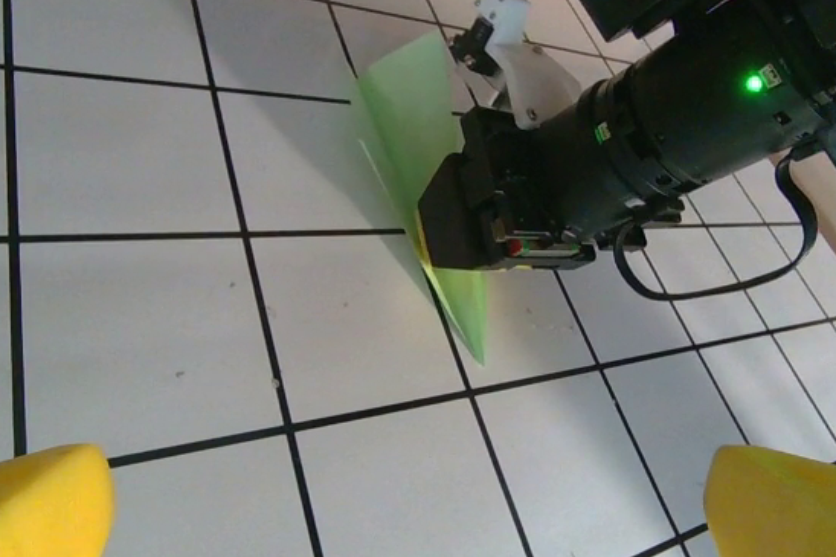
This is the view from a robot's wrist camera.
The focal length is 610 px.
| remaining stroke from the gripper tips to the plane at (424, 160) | 28 centimeters |
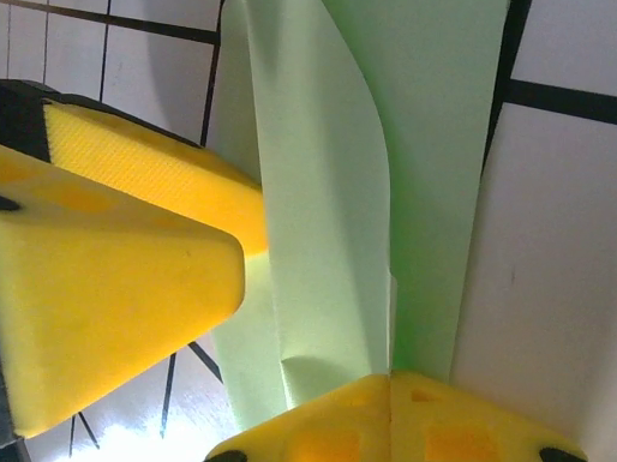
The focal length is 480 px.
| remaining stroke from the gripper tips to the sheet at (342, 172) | 3 centimeters |
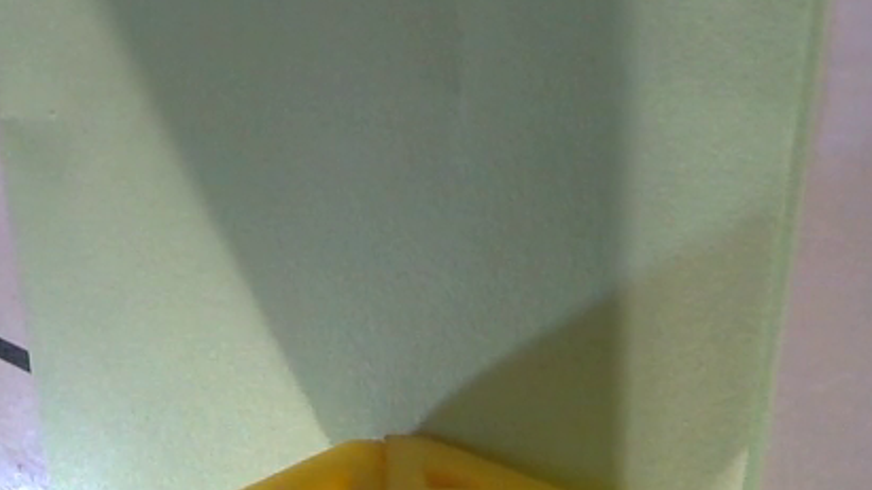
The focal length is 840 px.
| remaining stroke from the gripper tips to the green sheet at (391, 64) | 1 centimeter |
